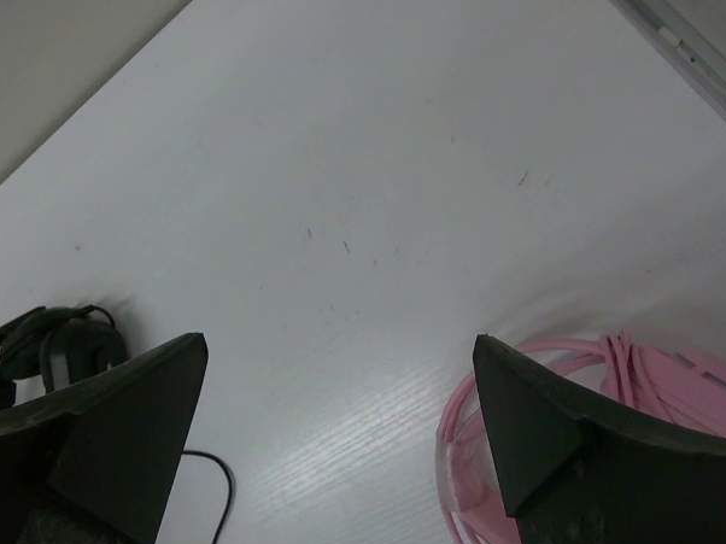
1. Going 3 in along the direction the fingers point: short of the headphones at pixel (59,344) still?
yes
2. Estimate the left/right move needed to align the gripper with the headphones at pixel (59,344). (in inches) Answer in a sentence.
Measured sideways from the fingers, the position of the headphones at pixel (59,344) is 10.0 in to the left.
